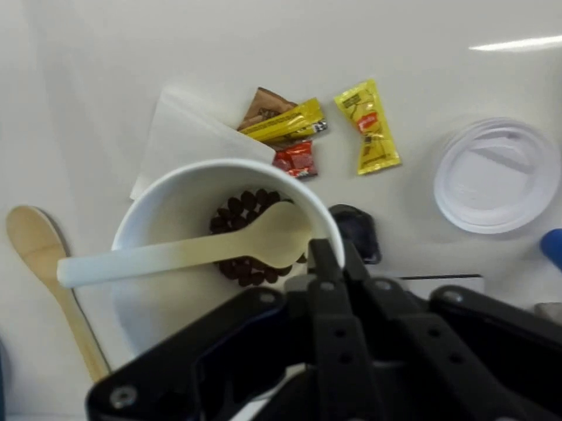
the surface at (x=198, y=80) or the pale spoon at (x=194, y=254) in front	pale spoon at (x=194, y=254)
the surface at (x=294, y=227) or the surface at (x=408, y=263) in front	surface at (x=294, y=227)
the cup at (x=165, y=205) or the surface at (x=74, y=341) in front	cup at (x=165, y=205)
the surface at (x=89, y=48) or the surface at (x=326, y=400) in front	surface at (x=326, y=400)
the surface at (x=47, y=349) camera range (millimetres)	535
